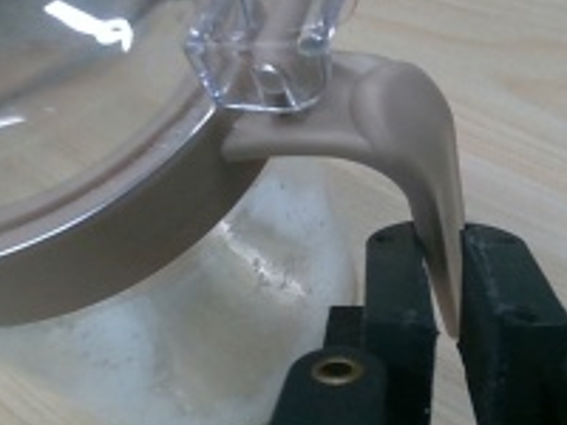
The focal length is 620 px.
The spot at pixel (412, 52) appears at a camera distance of 21.5 centimeters.
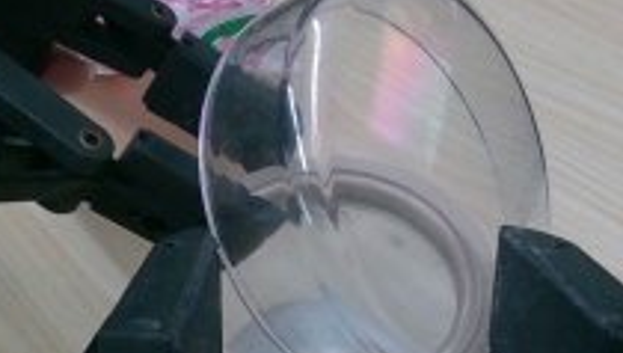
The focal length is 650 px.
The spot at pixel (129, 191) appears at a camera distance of 13.8 centimeters.
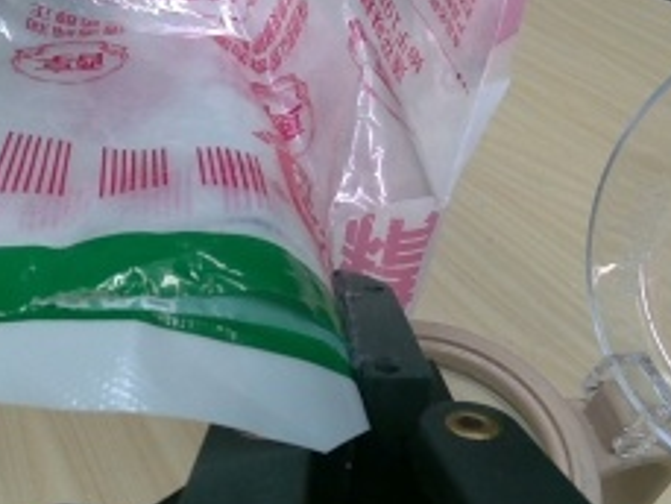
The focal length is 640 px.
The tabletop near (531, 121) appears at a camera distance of 40.4 centimeters.
